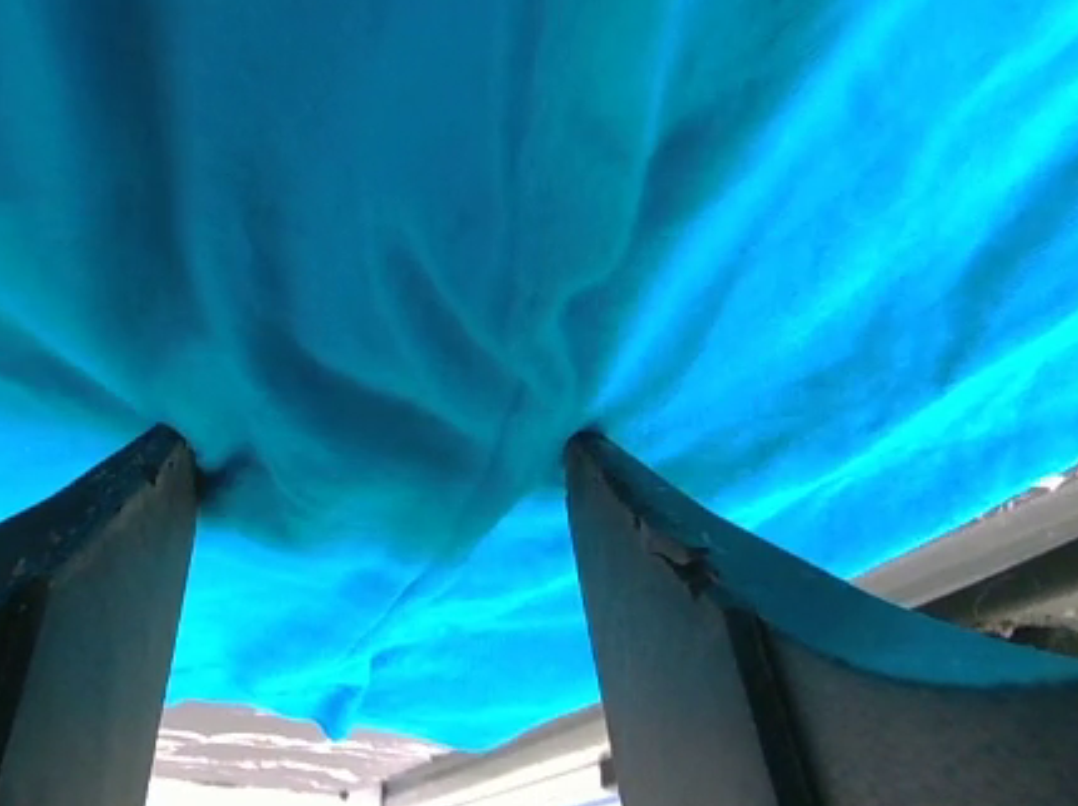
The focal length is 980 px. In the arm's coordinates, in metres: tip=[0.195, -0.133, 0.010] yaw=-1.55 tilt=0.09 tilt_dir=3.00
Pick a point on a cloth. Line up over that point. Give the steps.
Cloth: pixel (383, 104)
Where the gripper would land: (388, 452)
Error right in the picture ≈ -0.001 m
Error up in the picture ≈ 0.066 m
Picture right, in the arm's axes = (cos(yaw), sin(yaw)) = (cos(-1.55), sin(-1.55)) = (0.021, -1.000)
Picture up, in the arm's axes = (-sin(yaw), cos(yaw)) = (1.000, 0.021)
Move = error right × picture right + error up × picture up = -0.001 × (0.021, -1.000) + 0.066 × (1.000, 0.021) = (0.066, 0.002) m
New position = tip + move = (0.195, -0.133) + (0.066, 0.002) = (0.261, -0.131) m
Length of the move = √(0.066² + 0.002²) = 0.066 m
Lined up before the move (within 0.02 m)? 0.066 ≥ 0.02, so no
